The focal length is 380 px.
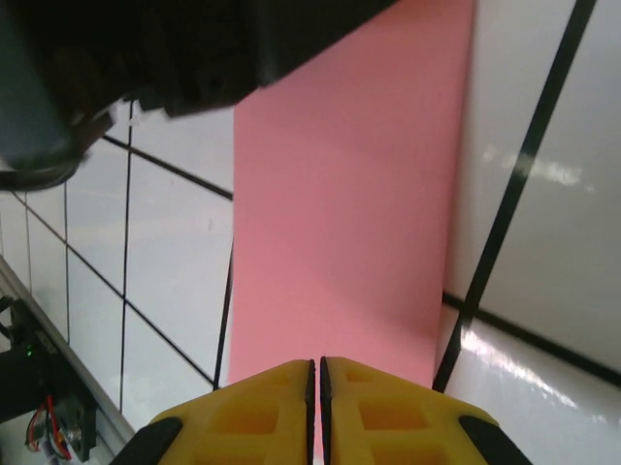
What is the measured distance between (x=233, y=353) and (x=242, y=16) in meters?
0.150

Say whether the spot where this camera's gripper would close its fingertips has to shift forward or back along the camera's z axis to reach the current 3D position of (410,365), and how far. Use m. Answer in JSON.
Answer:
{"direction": "forward", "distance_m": 0.030}

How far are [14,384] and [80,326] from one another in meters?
0.093

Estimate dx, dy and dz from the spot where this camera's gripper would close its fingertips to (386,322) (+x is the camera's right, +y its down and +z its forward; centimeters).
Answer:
(2.3, -0.6, 3.4)

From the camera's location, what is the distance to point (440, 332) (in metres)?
0.115

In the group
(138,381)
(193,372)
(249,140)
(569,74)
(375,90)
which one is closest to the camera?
(569,74)

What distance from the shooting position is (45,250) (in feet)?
1.143

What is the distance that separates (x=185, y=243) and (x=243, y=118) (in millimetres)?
76

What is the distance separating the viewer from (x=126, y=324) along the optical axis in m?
0.257

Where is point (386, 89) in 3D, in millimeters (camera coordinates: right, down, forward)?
(23, -44, 115)

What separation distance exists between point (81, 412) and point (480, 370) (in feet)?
1.099

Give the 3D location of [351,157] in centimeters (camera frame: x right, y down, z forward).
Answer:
(1.4, -2.6, 12.6)

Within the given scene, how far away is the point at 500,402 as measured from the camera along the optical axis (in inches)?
4.19

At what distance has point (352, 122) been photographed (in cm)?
12.4

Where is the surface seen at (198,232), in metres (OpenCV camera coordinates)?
(-0.055, -0.002, 0.188)

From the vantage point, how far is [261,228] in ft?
0.519

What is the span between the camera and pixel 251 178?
6.22 inches

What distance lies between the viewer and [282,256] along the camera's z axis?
15.3 cm

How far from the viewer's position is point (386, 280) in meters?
0.124

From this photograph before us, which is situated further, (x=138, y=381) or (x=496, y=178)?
(x=138, y=381)

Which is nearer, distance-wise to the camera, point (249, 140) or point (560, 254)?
point (560, 254)

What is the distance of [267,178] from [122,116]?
0.404 ft

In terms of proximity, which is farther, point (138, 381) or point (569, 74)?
point (138, 381)

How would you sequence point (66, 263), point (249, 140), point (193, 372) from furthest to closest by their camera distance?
point (66, 263) > point (193, 372) > point (249, 140)

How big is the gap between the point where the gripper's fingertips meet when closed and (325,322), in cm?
5.1

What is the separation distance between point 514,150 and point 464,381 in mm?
67

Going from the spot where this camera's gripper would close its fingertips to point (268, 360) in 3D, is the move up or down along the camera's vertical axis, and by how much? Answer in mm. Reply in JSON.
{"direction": "down", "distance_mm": 20}
